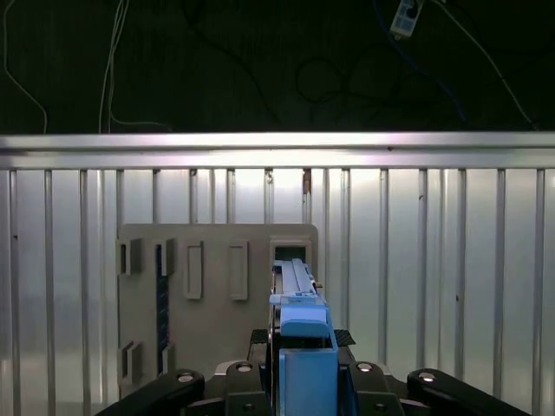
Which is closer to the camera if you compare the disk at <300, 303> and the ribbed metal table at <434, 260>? disk
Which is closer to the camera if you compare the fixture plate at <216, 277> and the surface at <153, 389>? surface at <153, 389>
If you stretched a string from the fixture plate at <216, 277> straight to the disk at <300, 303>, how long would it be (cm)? 22.1
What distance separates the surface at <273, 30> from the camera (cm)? 117.2
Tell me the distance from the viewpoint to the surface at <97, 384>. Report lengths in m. 0.370
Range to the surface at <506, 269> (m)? 0.353
